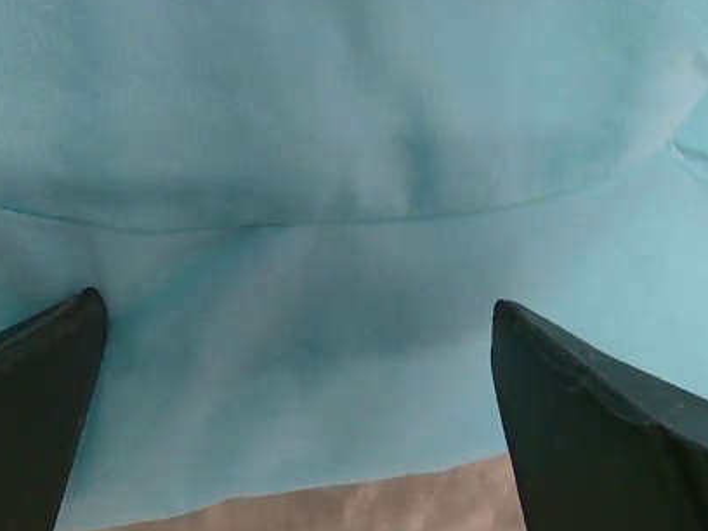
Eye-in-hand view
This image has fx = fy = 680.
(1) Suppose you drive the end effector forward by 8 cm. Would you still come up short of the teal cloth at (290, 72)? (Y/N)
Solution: N
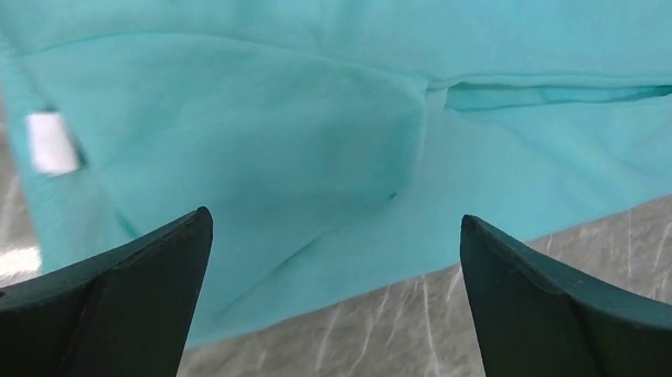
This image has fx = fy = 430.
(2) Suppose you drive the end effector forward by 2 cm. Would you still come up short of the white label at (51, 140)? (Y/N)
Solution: Y
